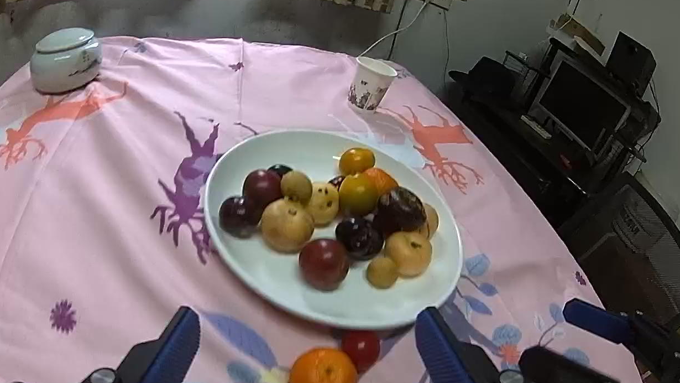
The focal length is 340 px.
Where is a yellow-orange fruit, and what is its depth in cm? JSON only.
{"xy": [357, 159], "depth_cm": 37.4}
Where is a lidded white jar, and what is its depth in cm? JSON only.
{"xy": [66, 59], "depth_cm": 39.2}
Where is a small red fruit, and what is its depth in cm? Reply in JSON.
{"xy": [360, 348], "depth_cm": 22.6}
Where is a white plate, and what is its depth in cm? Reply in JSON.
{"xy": [262, 267], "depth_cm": 27.8}
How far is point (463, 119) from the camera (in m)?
1.24
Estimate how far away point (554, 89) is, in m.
1.18
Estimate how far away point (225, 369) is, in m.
0.22
